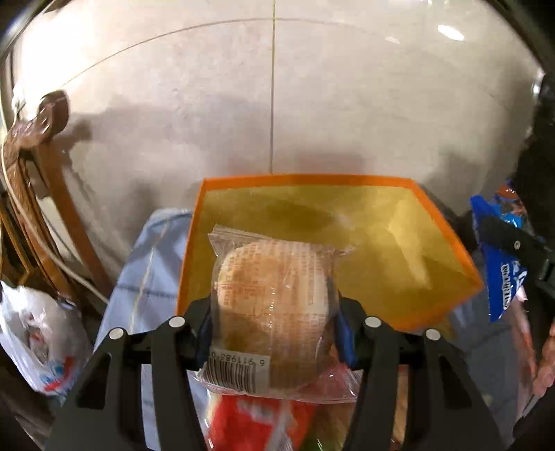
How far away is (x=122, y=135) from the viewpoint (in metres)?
0.271

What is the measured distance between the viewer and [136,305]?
0.257 m

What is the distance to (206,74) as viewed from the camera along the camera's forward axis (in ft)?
0.708

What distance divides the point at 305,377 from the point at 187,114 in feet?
1.065

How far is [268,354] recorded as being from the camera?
7.9 centimetres

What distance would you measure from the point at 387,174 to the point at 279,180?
0.608 feet

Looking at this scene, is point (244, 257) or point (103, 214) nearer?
point (244, 257)

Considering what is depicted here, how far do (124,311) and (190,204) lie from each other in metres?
0.226

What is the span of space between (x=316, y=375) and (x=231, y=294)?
0.054 meters

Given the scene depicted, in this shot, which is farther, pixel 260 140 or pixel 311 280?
pixel 260 140

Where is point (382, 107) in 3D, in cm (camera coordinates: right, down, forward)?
(15.0, -17.0, 23.3)

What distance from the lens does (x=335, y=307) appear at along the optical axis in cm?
9.1

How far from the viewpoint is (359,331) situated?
0.074 meters

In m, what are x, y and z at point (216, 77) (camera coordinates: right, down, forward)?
(-0.076, -0.200, 0.219)

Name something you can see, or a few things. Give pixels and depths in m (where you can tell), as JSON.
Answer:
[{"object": "white plastic bag", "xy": [38, 340]}, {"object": "carved wooden chair", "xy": [38, 167]}, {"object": "glossy pale tiled floor", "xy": [312, 104], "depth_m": 0.245}]

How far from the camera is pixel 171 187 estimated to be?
13.81 inches

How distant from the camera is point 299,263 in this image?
10.4 centimetres

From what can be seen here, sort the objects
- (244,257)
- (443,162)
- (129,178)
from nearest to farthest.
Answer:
(244,257) < (443,162) < (129,178)
